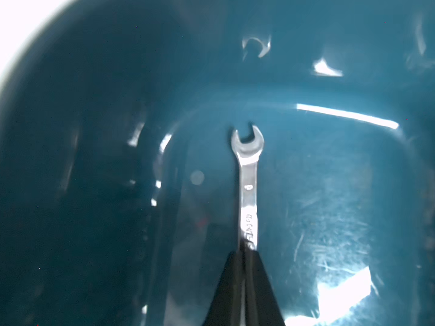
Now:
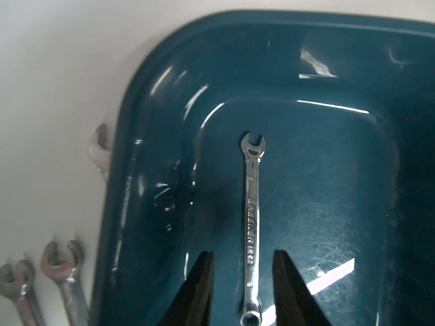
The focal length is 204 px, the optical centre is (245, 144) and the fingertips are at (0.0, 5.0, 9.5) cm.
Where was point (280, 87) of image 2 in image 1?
[272, 89]
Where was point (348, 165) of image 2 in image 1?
[363, 194]
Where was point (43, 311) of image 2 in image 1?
out of view
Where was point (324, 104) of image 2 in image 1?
[332, 113]
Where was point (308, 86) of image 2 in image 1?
[310, 89]
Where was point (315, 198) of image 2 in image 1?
[317, 239]
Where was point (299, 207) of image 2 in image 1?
[296, 250]
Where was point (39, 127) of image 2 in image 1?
out of view
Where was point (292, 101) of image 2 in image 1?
[290, 108]
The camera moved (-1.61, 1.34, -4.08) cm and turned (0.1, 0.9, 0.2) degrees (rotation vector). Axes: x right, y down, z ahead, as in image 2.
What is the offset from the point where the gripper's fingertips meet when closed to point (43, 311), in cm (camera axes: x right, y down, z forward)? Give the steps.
Match in image 1: out of view, so can't triangulate
Depth by eye ≈ 14.3 cm
Right of the camera ≈ -14.3 cm
Down from the camera ≈ 11.1 cm
Offset = (right, down, depth) - fingertips = (-14.3, 11.1, 14.3) - (0.0, 5.0, 9.5) = (-14.3, 6.1, 4.8) cm
Between the fingers? no
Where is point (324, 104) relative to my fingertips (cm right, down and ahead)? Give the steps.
Match in image 1: (332, 113)
Lens distortion: small, but non-square pixels can throw off triangulation
Depth by eye ≈ 13.4 cm
Right of the camera = (x - centre x) × depth / focal length = (324 - 245) × 13.4 / 204 = 5.2 cm
Down from the camera = (y - centre y) × depth / focal length = (104 - 144) × 13.4 / 204 = -2.6 cm
Offset = (right, down, depth) - fingertips = (5.2, -2.6, 13.4) - (0.0, 5.0, 9.5) = (5.2, -7.6, 3.9) cm
Between the fingers? no
